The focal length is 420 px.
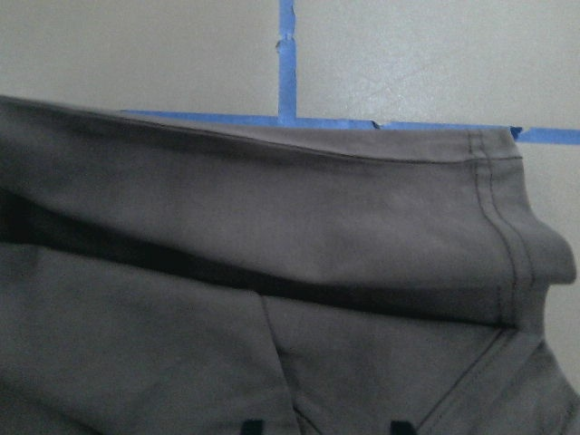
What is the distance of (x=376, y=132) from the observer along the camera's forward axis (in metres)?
0.21

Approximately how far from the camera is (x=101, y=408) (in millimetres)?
163

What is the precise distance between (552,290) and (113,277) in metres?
0.21

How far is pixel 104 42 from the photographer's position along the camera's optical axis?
0.24m

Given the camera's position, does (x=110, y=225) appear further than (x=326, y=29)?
No

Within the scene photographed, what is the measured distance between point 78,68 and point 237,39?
92 millimetres

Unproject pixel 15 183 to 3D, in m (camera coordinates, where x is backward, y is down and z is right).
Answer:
(-0.181, -0.014, -0.119)

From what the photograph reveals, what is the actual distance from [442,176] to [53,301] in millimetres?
184

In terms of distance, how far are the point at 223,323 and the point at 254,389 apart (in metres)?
0.03

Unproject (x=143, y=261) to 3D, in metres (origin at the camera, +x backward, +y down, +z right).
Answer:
(-0.192, 0.021, -0.068)

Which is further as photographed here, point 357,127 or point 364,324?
point 357,127

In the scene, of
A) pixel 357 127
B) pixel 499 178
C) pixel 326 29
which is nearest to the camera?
pixel 499 178

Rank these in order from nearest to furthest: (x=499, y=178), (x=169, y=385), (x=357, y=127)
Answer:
(x=169, y=385)
(x=499, y=178)
(x=357, y=127)

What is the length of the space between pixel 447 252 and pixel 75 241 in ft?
0.53

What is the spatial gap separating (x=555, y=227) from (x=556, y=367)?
73 mm

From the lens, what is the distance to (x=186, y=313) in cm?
18.3

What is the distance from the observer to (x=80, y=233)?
19.1cm

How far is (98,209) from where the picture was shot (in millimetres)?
185

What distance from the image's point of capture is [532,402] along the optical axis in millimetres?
177

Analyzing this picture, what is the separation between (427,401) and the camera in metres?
0.18

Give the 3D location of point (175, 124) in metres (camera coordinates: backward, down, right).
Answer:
(-0.192, -0.042, -0.053)

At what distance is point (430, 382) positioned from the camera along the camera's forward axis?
179 millimetres

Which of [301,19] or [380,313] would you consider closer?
[380,313]
